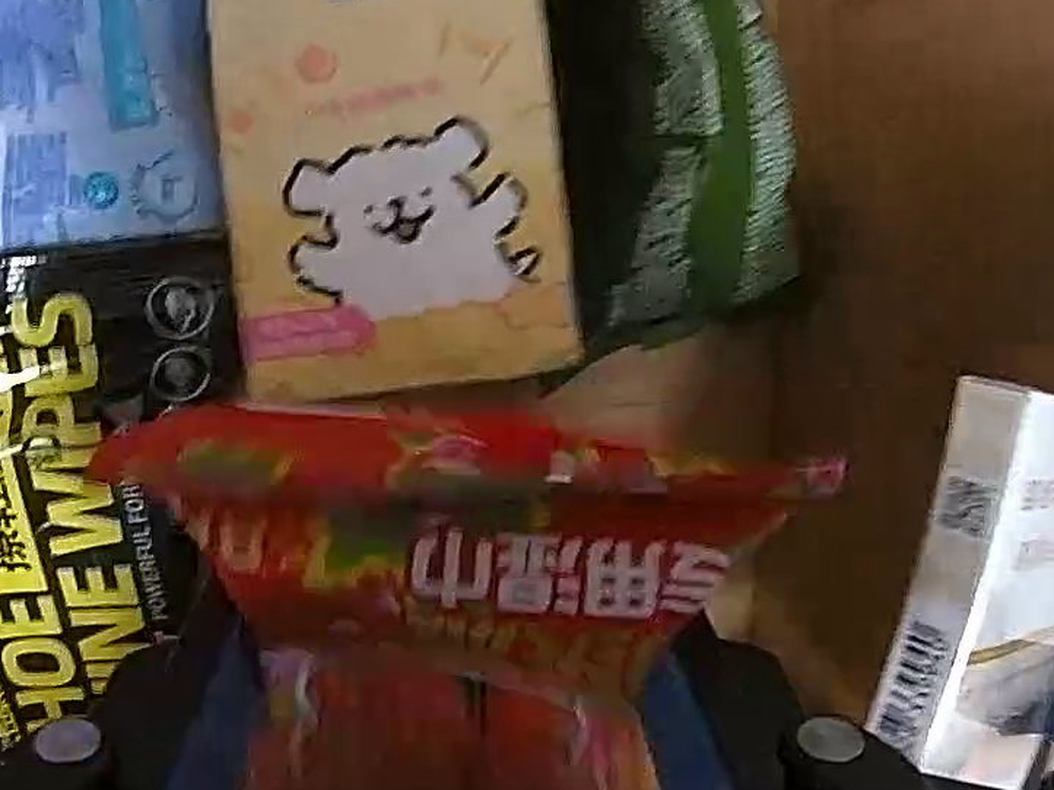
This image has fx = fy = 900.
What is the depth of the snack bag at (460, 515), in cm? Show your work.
Physical span ~ 2.9 cm
Edge pixels: (439, 658), (476, 413)
Span in the image = sqrt((476 - 439)**2 + (658 - 413)**2) = 248 px
Distance = focal length * physical span / span in the image = 900 * 2.9 / 248 = 10.5 cm
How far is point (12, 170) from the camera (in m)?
0.148
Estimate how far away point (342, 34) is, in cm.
15.2
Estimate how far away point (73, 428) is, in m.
0.152
